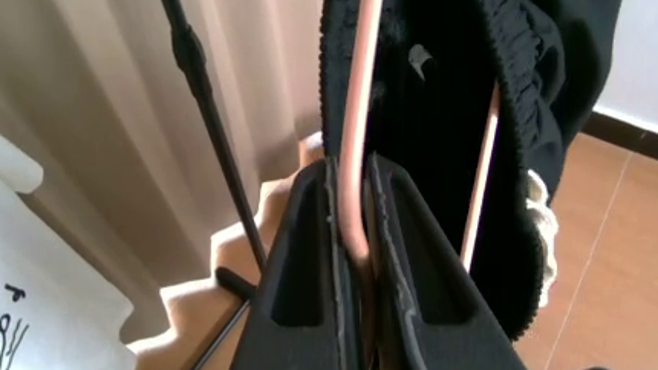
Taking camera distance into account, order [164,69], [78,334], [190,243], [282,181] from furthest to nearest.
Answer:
[282,181]
[190,243]
[164,69]
[78,334]

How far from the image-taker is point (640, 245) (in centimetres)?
122.9

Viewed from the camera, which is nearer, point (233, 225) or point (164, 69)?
point (164, 69)

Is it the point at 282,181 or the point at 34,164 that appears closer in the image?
the point at 34,164

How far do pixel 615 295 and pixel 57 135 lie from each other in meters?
1.204

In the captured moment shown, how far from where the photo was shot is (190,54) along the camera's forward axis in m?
0.554

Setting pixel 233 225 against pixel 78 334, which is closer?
pixel 78 334

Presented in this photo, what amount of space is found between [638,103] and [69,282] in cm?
136.0

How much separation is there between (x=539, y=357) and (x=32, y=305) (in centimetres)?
98.7

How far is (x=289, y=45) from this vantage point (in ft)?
3.750

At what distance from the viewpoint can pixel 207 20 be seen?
878mm

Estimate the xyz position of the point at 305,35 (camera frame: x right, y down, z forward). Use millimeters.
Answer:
(-54, -352, 1177)

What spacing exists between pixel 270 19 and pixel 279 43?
2.99 inches

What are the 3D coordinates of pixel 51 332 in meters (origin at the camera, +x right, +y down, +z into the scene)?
(-0.356, 0.190, 0.626)

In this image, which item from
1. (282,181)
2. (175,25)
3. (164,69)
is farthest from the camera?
(282,181)

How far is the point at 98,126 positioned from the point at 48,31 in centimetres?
17.9

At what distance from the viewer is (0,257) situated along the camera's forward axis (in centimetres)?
53.5

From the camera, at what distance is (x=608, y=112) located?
136.9 cm

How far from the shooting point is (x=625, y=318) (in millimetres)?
1125

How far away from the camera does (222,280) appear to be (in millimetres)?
1257

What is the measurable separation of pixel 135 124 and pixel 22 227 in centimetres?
27.9

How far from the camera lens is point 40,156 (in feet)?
2.517

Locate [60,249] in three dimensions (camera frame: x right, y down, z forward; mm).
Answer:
(-383, 93, 700)
